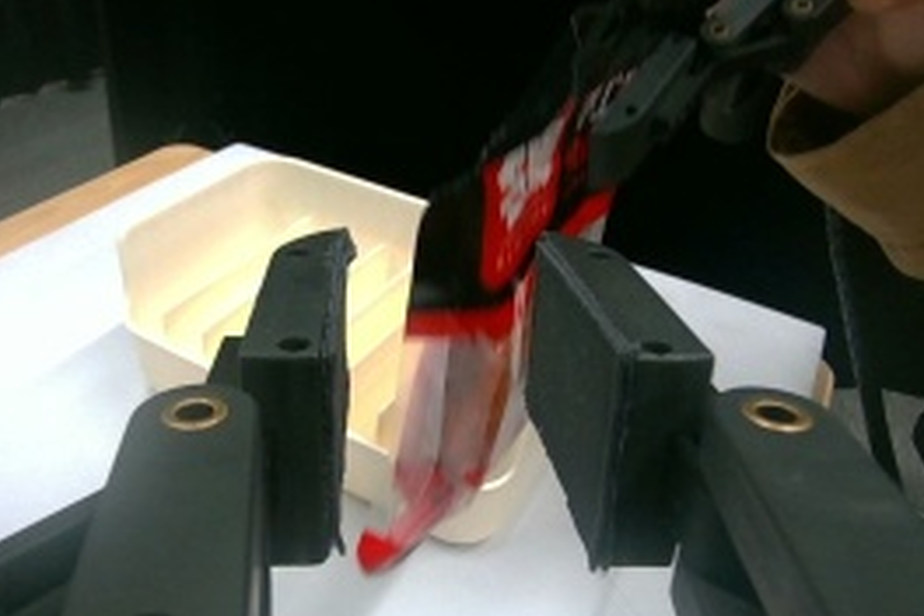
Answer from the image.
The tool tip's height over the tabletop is 0.225 m.
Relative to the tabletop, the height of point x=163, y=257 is 0.070 m.
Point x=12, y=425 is 0.000 m above the tabletop.
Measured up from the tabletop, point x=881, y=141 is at 0.192 m.
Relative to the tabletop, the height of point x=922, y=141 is 0.195 m.
